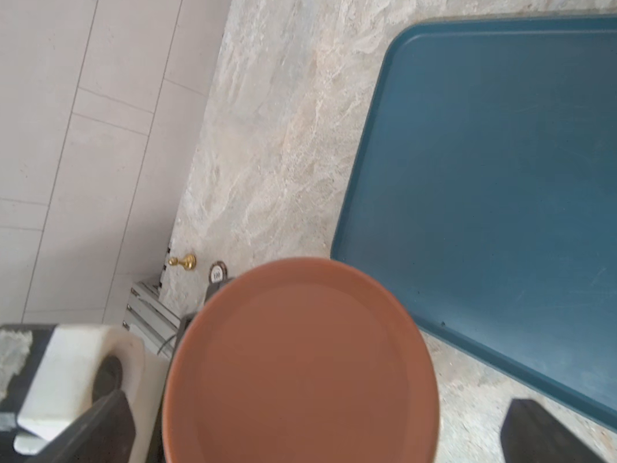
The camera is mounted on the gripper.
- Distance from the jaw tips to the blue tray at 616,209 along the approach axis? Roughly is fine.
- 19 cm
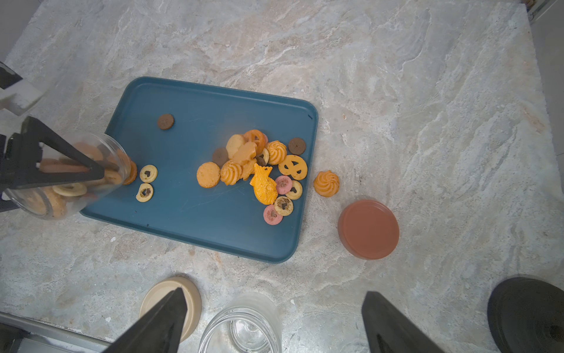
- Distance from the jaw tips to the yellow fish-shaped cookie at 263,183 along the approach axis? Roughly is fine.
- 21 cm
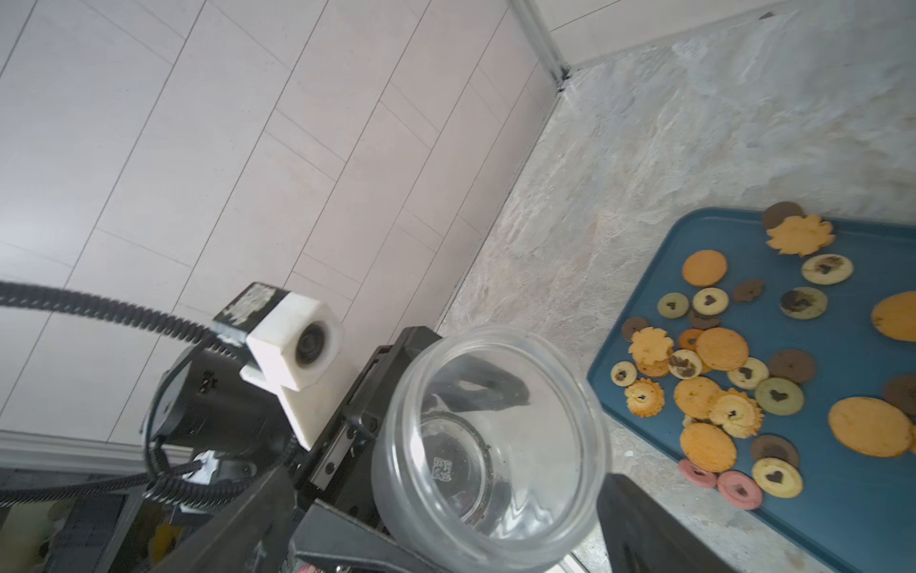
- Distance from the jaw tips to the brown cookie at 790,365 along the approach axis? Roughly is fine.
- 19 cm
